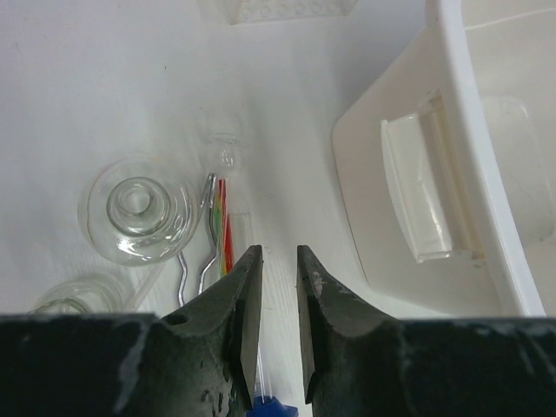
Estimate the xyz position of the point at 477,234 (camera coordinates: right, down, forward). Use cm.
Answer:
(9.9, 1.4, 17.2)

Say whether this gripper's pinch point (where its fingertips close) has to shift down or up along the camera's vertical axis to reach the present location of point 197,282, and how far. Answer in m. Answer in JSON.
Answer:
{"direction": "down", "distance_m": 0.043}

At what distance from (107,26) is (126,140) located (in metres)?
0.10

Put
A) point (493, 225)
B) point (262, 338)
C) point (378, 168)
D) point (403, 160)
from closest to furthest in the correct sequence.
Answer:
point (493, 225) → point (403, 160) → point (378, 168) → point (262, 338)

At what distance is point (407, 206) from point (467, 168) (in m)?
0.04

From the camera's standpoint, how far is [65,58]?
27.2 cm

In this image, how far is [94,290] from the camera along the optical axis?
0.840ft

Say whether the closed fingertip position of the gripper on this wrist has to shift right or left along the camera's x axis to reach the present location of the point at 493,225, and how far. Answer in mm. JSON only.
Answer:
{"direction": "right", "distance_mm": 101}

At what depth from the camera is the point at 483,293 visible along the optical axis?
180mm

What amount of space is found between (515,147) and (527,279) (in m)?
0.33

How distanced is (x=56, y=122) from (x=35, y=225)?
0.267ft

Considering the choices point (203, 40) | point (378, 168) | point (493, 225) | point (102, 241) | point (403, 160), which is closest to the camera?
point (493, 225)

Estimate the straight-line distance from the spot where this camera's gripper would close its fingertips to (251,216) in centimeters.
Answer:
15.5

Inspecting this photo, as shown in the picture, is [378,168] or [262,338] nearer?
[378,168]

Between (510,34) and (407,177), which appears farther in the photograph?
(510,34)

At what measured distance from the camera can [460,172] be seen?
0.17m

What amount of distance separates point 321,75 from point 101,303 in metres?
0.29

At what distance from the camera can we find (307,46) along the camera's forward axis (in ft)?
1.12

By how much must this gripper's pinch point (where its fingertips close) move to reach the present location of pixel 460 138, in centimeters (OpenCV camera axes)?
(8.8, -5.3, 1.5)

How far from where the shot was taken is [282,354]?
0.29 metres

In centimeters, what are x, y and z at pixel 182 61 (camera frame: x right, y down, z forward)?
(-9.1, -13.1, 30.1)

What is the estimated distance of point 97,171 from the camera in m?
0.27

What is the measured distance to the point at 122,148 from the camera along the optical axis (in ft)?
0.91

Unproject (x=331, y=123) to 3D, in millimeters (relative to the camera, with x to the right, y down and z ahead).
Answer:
(48, -84, 339)

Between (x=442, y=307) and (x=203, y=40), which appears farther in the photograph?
(x=203, y=40)

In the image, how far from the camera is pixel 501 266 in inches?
6.23

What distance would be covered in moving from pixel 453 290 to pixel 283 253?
145mm
